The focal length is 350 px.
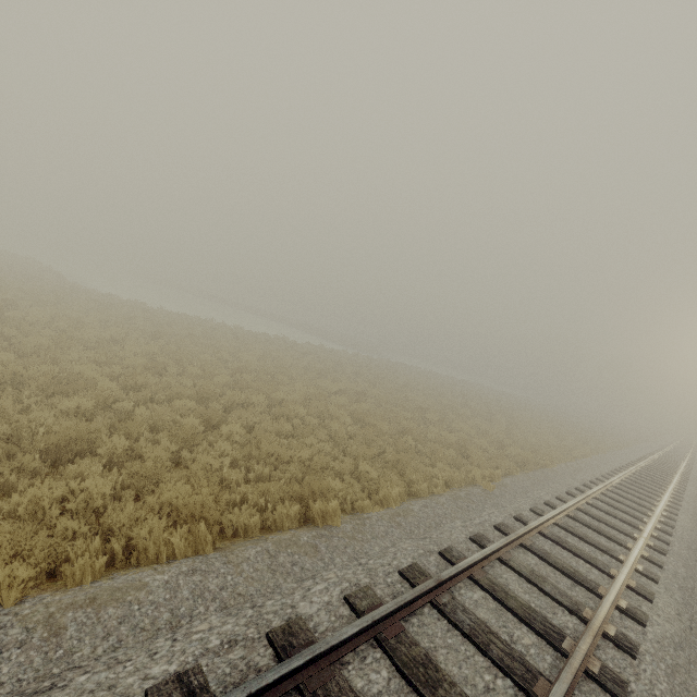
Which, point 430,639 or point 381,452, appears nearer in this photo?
point 430,639

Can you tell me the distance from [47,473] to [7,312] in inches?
442

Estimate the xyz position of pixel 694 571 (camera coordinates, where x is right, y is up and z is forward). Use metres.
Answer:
(8.33, -5.36, 8.39)

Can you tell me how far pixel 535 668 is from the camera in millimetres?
3982

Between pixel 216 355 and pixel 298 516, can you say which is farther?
pixel 216 355

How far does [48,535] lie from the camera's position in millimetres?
4586

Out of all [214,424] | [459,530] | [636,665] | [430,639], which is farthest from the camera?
[214,424]

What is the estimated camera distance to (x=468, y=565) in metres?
5.25

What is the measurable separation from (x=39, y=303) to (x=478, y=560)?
69.2 ft

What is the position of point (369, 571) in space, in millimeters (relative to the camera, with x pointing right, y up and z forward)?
(295, -3095, 4844)

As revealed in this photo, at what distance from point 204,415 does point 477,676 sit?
7562mm

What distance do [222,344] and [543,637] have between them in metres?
17.9

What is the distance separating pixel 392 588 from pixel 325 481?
3016 millimetres

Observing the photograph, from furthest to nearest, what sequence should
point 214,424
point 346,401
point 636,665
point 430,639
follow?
point 346,401 > point 214,424 > point 636,665 > point 430,639

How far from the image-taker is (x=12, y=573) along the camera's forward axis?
11.1 feet

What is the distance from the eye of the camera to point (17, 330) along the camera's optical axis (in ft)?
36.9

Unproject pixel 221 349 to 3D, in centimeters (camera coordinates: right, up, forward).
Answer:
(-696, -3, 1912)

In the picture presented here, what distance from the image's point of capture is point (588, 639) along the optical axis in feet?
14.6

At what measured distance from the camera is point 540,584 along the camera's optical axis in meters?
5.63

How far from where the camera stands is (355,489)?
7.87 m

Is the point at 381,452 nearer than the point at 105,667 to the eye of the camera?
No
